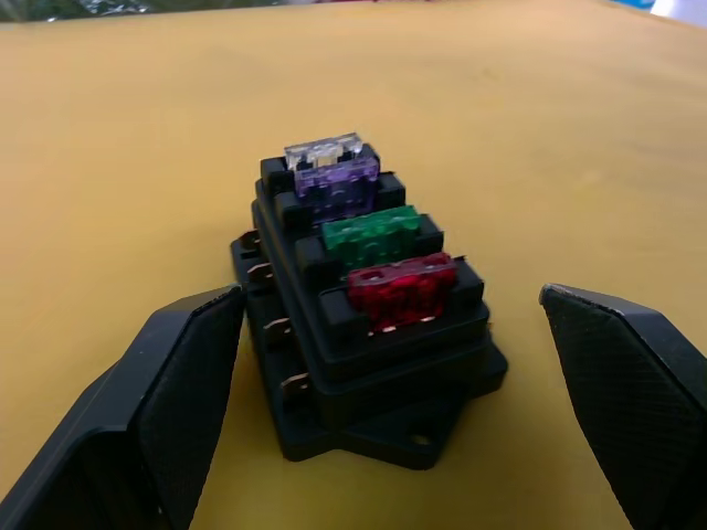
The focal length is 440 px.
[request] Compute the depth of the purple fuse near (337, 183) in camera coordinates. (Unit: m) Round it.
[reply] Somewhere near 0.11 metres.
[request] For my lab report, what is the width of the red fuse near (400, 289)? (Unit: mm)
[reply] About 13 millimetres across.
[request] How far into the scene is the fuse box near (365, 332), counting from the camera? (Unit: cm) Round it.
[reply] The camera is 8 centimetres from the fuse box near (365, 332).
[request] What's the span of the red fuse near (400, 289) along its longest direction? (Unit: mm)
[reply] 21 millimetres, roughly.
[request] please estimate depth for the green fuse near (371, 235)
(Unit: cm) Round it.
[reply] That's 9 centimetres.
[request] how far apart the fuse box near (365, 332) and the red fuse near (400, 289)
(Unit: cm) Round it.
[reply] The distance is about 1 centimetre.
